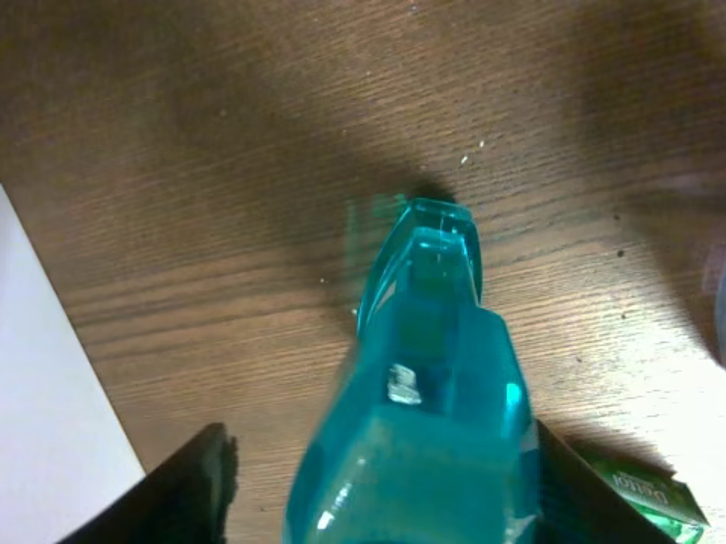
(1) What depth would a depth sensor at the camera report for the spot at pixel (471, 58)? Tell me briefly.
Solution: Depth: 16.9 centimetres.
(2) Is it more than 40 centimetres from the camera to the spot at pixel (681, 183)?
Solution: No.
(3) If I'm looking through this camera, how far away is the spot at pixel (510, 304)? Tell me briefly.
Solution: Depth: 19.5 centimetres.
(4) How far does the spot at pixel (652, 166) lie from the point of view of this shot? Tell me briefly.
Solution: Roughly 17.2 centimetres.
